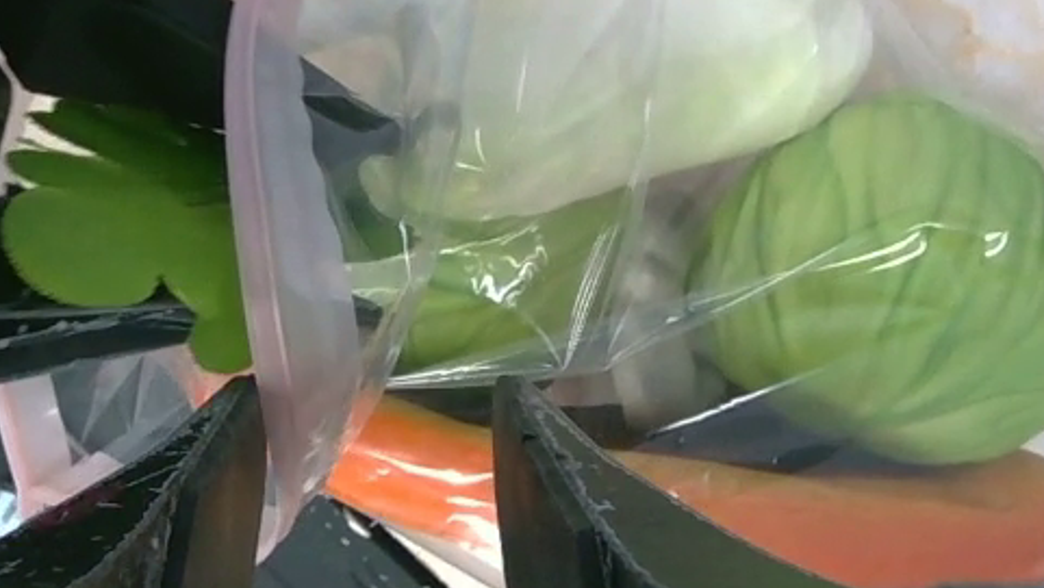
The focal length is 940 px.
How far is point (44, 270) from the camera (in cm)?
12.8
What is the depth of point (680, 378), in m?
0.232
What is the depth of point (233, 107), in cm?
14.2
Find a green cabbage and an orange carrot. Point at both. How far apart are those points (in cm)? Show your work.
Green cabbage: pixel (906, 274), depth ≈ 20.3 cm
Orange carrot: pixel (988, 523), depth ≈ 21.7 cm
Gap across the image ≈ 6.5 cm
Depth gap = 21.7 - 20.3 = 1.4 cm
Total distance = √(gap across the image² + depth gap²) = √(6.5² + 1.4²) = 6.6 cm
